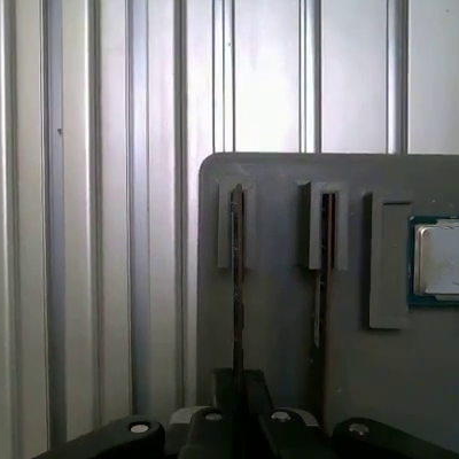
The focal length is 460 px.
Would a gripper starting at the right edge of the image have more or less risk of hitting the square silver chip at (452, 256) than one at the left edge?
More.
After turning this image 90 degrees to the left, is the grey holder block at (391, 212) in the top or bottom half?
Top.
